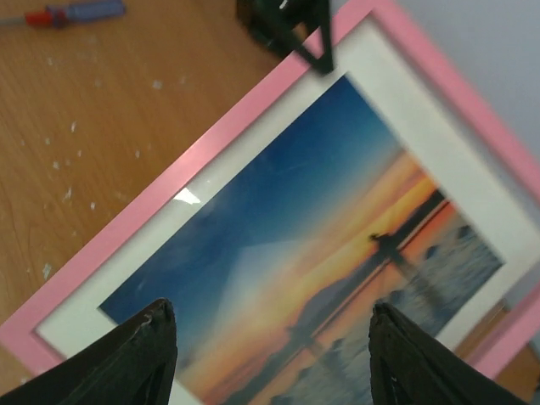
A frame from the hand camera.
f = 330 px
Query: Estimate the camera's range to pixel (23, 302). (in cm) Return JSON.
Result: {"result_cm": 29.3}
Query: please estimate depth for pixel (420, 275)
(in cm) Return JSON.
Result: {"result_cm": 29.9}
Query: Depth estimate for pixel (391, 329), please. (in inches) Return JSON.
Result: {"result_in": 3.0}
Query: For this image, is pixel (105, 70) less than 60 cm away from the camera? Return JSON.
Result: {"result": true}
